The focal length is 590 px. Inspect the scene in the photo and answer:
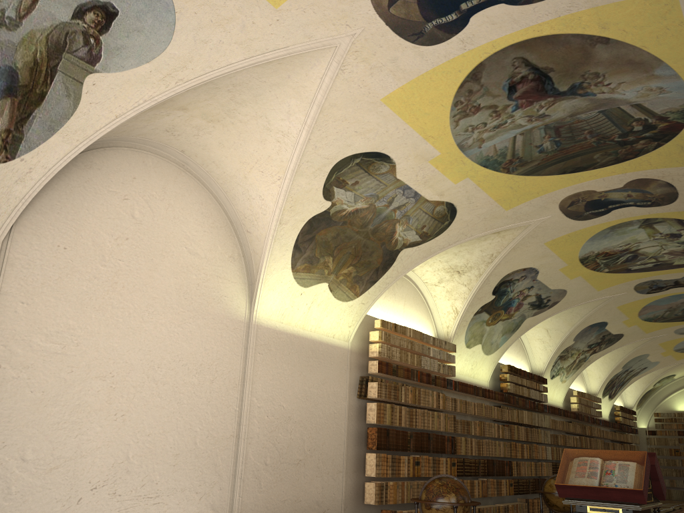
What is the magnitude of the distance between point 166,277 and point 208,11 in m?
4.38

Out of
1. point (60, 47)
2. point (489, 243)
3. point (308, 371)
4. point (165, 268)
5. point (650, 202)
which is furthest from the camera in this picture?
point (489, 243)

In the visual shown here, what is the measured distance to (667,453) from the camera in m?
34.4

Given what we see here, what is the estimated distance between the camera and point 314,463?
12.1m

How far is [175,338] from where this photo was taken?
9900 mm

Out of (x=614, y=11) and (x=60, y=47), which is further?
(x=614, y=11)

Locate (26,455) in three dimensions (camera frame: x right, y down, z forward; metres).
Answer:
(-4.12, 2.44, 7.74)

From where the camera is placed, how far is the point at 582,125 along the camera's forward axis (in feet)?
34.6

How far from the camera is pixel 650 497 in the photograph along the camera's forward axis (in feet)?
30.4

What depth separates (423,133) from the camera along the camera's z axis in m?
10.5

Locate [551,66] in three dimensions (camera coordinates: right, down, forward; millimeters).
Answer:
(3184, -3069, 9004)

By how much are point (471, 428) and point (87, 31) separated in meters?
14.1

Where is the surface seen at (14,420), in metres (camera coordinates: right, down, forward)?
(-4.25, 1.97, 7.68)

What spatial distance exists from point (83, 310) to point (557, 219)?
35.4 feet

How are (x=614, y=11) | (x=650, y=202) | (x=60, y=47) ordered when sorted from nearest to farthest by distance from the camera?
(x=60, y=47) → (x=614, y=11) → (x=650, y=202)

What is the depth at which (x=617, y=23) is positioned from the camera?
789cm

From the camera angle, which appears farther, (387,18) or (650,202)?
(650,202)

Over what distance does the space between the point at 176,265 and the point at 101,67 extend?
3.61 meters

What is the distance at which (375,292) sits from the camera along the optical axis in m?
13.8

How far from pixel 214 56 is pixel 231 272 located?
4.31 m

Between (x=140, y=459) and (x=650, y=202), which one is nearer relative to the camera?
(x=140, y=459)

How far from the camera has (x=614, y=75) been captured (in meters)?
9.05

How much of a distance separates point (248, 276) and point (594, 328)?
16447 mm
